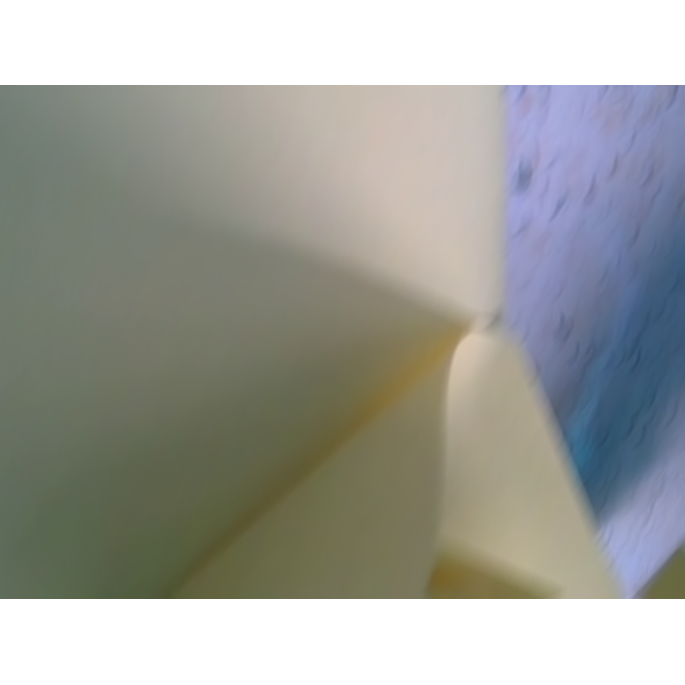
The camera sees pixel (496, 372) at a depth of ten centimetres.
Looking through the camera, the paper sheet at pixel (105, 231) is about five centimetres away.
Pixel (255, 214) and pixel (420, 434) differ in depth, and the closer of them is pixel (255, 214).
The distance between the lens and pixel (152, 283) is six centimetres.
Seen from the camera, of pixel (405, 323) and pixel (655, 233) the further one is pixel (655, 233).
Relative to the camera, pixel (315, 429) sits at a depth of eight centimetres.
